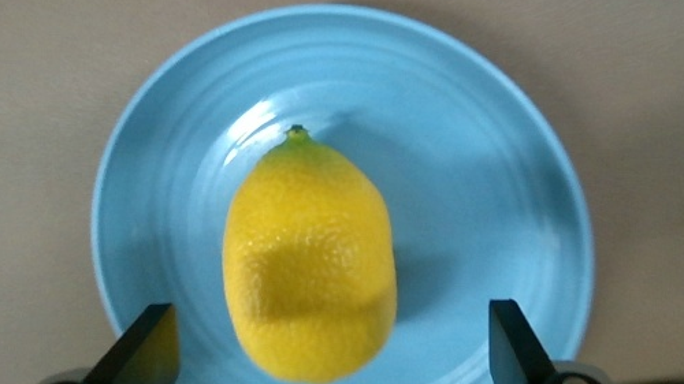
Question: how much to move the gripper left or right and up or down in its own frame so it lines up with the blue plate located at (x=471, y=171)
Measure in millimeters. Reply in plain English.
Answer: In the gripper's frame, pointing the fingers straight at the blue plate located at (x=471, y=171) calls for a shift of 50 mm to the right and 33 mm up.

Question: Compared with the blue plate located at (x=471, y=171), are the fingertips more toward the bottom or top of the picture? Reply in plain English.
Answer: The fingertips are nearer the bottom of the picture than the blue plate located at (x=471, y=171).

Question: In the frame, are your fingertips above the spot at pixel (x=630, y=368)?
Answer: Yes.

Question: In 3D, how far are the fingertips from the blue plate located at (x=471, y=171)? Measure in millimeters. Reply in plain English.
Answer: The gap between the jaw tips and the blue plate located at (x=471, y=171) is about 75 mm.

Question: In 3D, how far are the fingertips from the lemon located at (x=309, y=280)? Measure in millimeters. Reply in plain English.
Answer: The gap between the jaw tips and the lemon located at (x=309, y=280) is about 11 mm.

